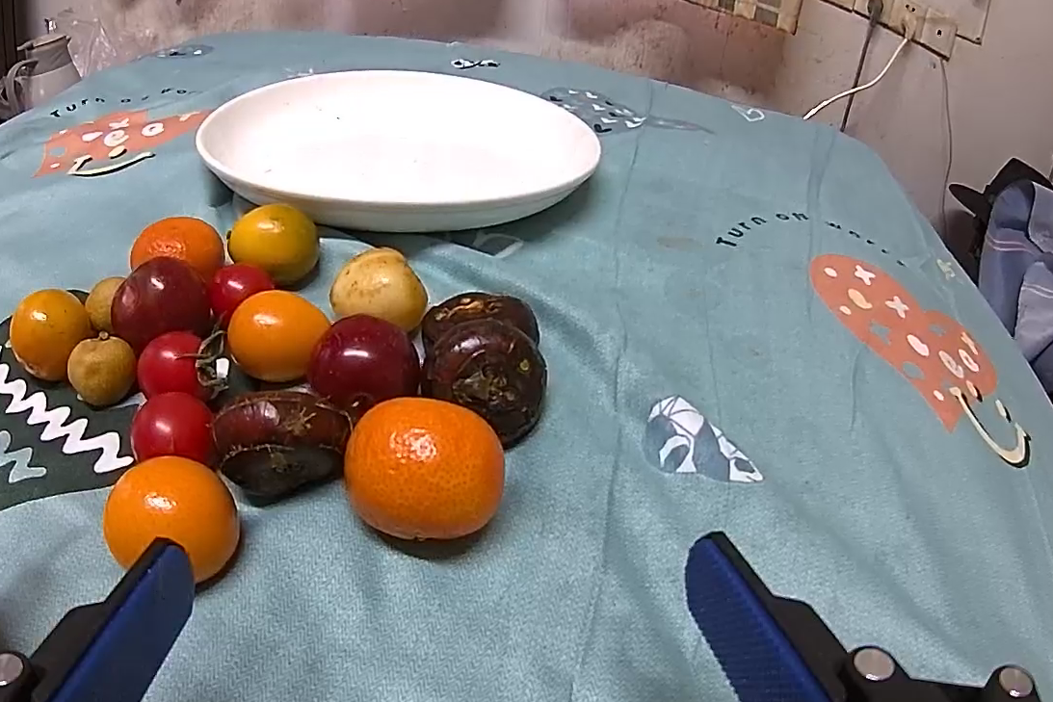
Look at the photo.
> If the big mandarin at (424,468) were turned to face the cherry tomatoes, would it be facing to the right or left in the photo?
Left
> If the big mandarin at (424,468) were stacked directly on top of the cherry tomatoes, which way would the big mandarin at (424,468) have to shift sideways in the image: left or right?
Left
